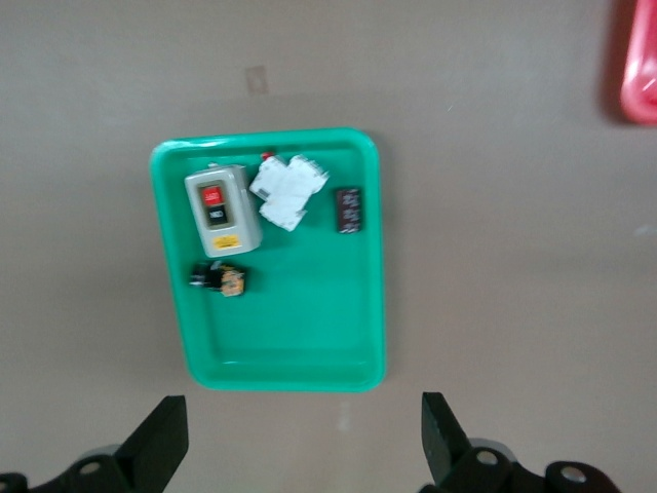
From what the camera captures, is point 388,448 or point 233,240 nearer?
point 233,240

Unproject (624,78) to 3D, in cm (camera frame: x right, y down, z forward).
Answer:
(28.7, -16.9, 38.7)

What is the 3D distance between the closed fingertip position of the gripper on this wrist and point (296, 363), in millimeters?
396

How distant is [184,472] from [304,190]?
0.516m

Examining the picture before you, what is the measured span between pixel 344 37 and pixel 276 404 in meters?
0.485

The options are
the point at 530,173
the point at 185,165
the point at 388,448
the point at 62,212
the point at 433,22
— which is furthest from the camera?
the point at 388,448

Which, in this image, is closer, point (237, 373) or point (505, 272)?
point (505, 272)

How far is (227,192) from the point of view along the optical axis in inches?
17.01

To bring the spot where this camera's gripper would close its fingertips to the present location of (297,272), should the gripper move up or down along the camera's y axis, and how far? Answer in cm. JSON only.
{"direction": "up", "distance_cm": 3.5}

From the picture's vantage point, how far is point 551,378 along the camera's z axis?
517mm

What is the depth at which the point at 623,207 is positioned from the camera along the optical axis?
442 mm

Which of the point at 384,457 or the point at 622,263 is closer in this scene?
the point at 622,263

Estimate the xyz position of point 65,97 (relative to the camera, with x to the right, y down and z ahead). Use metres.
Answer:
(-0.318, -0.184, 0.470)

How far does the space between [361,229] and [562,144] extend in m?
0.237

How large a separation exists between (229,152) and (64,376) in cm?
44.8

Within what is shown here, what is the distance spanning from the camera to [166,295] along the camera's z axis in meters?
0.540

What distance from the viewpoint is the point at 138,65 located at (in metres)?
0.450

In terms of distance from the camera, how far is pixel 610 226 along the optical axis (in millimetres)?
450

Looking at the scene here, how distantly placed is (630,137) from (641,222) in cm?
9.7

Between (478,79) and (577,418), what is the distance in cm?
45.8

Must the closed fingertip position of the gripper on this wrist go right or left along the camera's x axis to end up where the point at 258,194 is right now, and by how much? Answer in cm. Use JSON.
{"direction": "left", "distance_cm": 7.2}

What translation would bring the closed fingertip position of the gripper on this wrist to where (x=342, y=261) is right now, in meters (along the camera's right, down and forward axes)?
(0.024, -0.049, 0.331)

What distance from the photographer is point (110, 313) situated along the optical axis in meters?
0.559

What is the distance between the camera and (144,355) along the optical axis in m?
0.576

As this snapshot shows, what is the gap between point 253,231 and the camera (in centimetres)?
45.8

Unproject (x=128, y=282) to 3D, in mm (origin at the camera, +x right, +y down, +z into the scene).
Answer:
(-277, 44, 540)

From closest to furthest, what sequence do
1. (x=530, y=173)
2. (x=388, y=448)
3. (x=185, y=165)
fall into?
(x=530, y=173) < (x=185, y=165) < (x=388, y=448)
